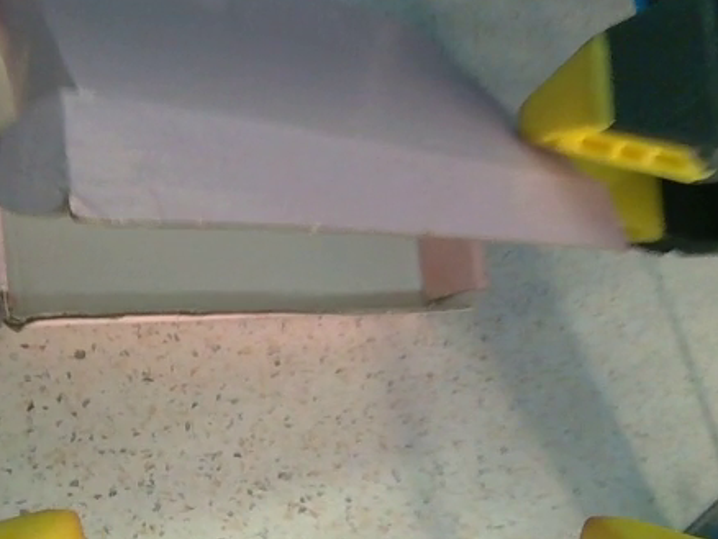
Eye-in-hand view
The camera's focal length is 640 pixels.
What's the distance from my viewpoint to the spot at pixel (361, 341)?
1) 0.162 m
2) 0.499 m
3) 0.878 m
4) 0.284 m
4

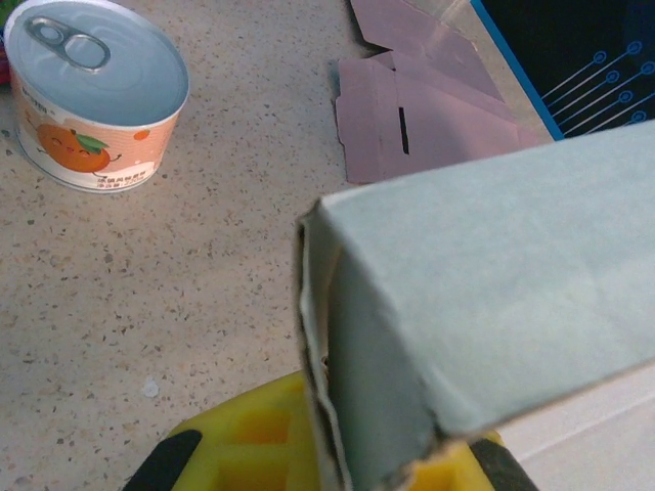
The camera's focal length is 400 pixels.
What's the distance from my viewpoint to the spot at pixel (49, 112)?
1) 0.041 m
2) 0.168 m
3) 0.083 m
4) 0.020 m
2

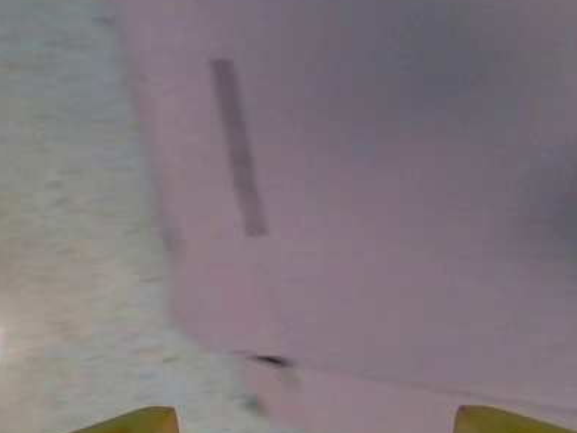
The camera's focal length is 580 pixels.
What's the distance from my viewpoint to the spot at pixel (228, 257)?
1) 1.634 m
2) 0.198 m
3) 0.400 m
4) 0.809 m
2

